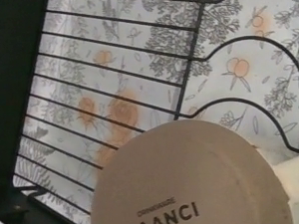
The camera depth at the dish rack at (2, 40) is 33 cm.
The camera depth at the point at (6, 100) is 35 cm.
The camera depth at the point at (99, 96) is 35 cm.
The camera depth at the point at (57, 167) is 37 cm.
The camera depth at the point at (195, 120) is 18 cm.
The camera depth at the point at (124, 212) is 19 cm.
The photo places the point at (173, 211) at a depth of 17 cm.
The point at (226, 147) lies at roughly 17 cm from the camera.
